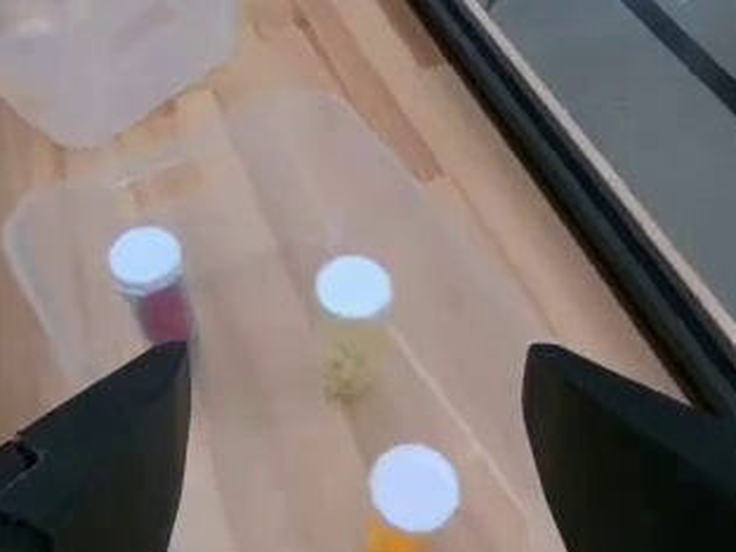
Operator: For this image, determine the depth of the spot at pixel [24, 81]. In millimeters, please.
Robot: roughly 353 mm
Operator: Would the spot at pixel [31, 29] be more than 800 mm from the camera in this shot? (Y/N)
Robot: N
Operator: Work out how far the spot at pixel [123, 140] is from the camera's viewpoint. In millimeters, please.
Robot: roughly 396 mm
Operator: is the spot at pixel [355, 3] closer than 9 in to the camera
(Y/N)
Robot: N
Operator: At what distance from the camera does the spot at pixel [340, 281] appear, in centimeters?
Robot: roughly 27.2 cm
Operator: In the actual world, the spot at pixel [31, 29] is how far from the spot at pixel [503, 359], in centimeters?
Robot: roughly 34.1 cm
